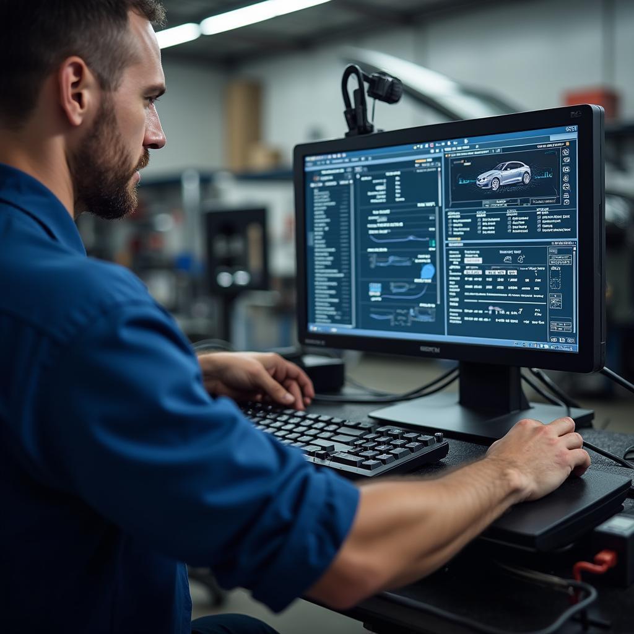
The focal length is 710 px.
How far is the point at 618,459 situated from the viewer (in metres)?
0.85

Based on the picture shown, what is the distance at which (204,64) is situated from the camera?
8.11 m

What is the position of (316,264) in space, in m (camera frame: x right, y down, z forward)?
(0.00, -0.09, 1.17)

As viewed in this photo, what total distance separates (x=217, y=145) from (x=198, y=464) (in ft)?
26.8

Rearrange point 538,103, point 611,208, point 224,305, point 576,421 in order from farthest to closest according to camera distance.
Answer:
1. point 538,103
2. point 224,305
3. point 611,208
4. point 576,421

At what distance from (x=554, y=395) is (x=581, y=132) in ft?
1.48

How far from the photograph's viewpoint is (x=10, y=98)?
66 centimetres

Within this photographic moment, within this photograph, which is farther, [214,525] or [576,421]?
[576,421]

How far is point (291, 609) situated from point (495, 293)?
1.42m

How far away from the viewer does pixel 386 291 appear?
1.08m

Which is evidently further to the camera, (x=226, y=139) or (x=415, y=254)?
(x=226, y=139)

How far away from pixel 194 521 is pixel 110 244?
6584mm

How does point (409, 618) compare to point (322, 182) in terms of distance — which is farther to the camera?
point (322, 182)

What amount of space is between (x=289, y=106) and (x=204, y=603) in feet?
20.7

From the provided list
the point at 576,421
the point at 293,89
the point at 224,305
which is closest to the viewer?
the point at 576,421

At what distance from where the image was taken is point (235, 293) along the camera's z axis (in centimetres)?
219

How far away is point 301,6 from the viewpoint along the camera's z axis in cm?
507

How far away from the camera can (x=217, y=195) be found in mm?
6473

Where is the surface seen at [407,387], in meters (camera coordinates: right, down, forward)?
(0.62, 0.49, 4.87)

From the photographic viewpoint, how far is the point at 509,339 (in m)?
0.94

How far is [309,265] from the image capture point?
3.88 feet

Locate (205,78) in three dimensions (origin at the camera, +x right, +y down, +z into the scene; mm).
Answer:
(-1275, -2716, 8109)

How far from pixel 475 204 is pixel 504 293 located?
0.13 meters
